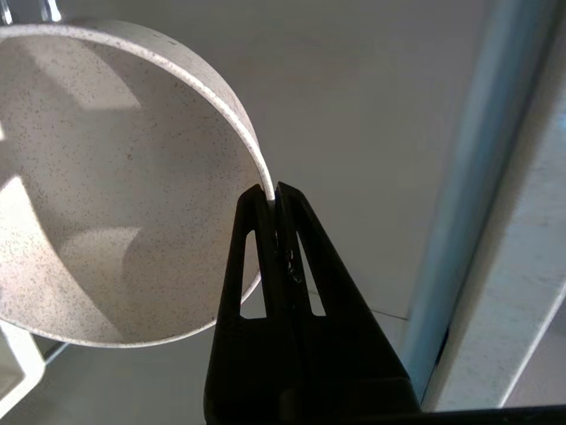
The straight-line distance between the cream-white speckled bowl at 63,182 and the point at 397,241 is 22.8 cm.
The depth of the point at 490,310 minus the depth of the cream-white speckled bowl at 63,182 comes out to 11.7 cm.
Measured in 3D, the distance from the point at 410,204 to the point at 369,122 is 6.5 cm.
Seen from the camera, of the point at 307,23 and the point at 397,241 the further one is the point at 397,241.
